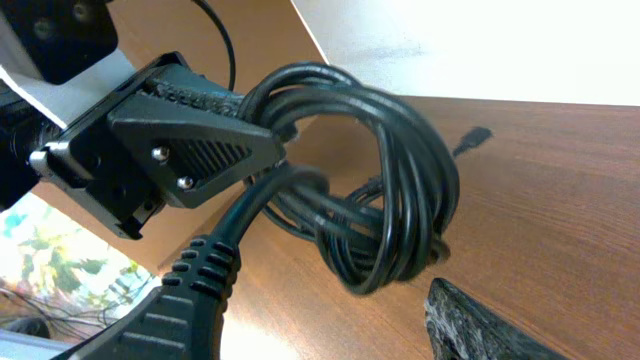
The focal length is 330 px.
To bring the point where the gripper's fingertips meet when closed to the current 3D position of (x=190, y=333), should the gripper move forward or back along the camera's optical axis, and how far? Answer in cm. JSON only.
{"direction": "back", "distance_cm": 2.4}

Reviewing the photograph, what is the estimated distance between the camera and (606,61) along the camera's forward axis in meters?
0.475

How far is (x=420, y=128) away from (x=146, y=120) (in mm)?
117

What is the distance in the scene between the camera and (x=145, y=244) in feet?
2.968

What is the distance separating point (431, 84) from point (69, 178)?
0.776 m

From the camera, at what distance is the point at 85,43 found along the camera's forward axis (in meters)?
0.145

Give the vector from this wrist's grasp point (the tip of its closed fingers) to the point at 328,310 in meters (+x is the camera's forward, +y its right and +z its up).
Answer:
(0.423, 0.018, -0.176)

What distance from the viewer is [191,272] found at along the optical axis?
0.087m

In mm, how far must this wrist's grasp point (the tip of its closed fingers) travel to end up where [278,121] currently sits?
79

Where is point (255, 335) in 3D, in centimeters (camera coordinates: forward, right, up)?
(56.2, -10.8, -27.3)

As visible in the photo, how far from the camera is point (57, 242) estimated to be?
6.895 ft

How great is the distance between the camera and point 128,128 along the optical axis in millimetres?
147

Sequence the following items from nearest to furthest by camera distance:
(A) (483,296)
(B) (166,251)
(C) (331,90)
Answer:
(C) (331,90), (A) (483,296), (B) (166,251)

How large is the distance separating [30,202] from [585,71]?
2.658 metres

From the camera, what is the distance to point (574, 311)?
0.348 metres

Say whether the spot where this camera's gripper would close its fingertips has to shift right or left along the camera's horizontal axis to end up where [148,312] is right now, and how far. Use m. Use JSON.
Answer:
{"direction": "left", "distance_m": 0.037}

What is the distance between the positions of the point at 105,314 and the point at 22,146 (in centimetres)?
273.8

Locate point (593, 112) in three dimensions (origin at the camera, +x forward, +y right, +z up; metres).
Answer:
(0.517, 0.444, 0.106)

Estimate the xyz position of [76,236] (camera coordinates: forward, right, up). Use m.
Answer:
(2.152, -1.613, -0.389)

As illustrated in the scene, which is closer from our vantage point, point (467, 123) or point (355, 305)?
point (355, 305)

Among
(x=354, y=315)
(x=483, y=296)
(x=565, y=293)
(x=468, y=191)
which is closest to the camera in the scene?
(x=565, y=293)

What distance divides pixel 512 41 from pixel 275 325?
2.087 feet

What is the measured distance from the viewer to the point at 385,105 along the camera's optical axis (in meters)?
0.115

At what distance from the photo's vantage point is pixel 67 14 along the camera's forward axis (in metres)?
0.134

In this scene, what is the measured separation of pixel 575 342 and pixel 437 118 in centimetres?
50.4

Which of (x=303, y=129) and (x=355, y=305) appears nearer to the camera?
(x=355, y=305)

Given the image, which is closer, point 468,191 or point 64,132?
point 64,132
